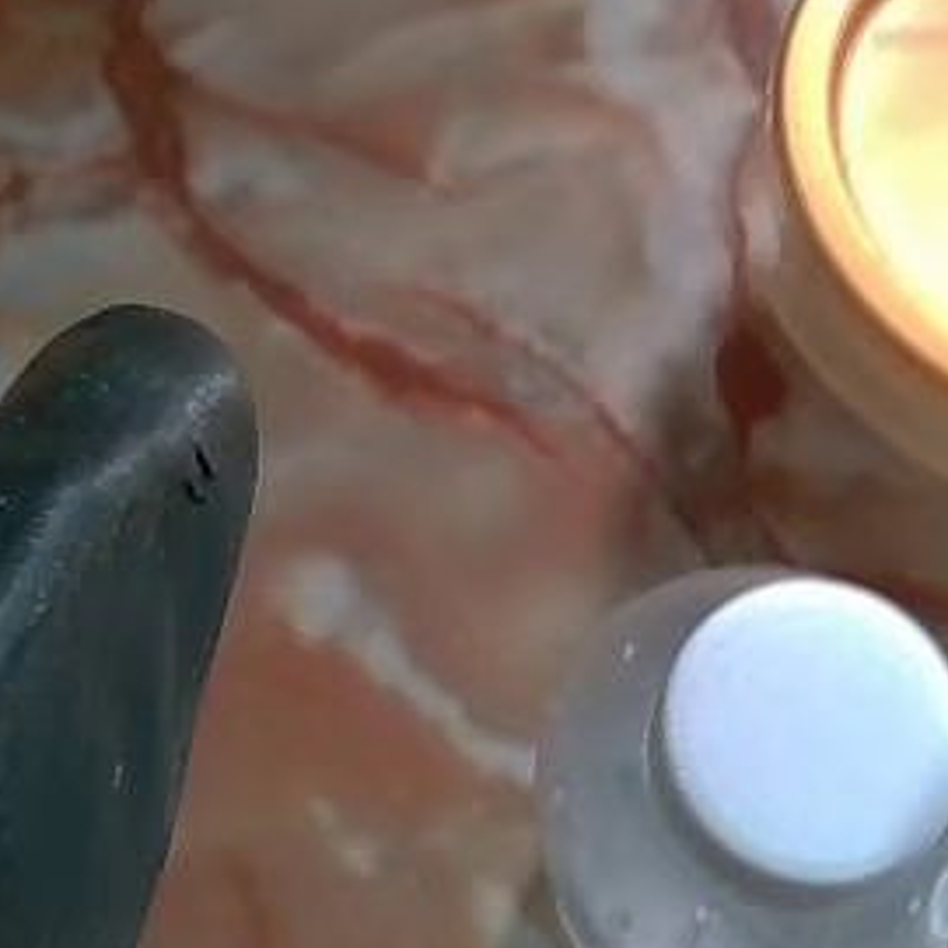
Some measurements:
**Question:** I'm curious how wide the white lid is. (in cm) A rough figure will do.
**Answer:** 3 cm

